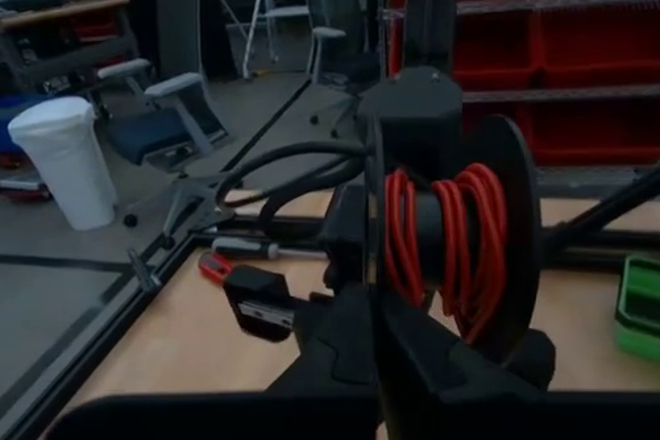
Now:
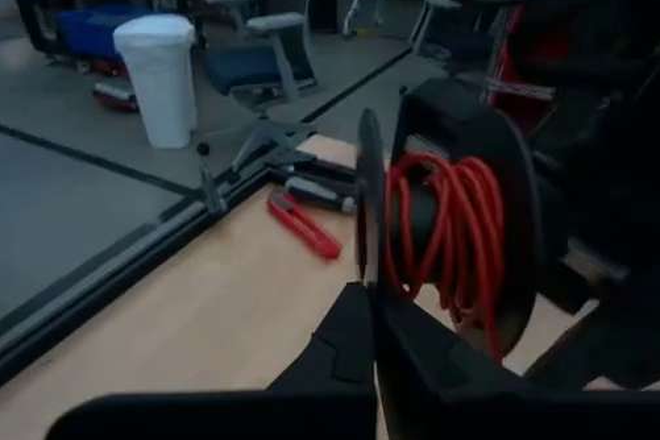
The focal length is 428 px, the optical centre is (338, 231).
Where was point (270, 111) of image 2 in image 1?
[188, 168]
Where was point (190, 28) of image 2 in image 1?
[88, 106]
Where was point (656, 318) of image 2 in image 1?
moved
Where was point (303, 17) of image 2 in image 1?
[199, 75]
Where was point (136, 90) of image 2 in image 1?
[44, 178]
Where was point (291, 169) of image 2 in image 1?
[215, 230]
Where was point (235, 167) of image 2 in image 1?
[166, 233]
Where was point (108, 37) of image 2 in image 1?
[3, 131]
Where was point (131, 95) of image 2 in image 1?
[40, 184]
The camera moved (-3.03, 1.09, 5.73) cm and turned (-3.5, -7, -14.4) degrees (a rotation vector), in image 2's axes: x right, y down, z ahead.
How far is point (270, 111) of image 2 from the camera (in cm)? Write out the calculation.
In image 1: (188, 168)
Lens distortion: small
With the camera's turn undone = (188, 168) rotated by (3.5, 7, 14.4) degrees = (265, 115)
Parallax in x = 265 - 270 = -5 px, too small to triangulate
Depth by eye ≈ 276.8 cm
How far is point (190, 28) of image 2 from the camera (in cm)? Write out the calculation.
In image 1: (88, 106)
Lens distortion: small
With the camera's turn undone = (88, 106) rotated by (3.5, 7, 14.4) degrees = (188, 35)
Parallax in y = 35 - 28 = 7 px, too small to triangulate
Depth by eye ≈ 221.1 cm
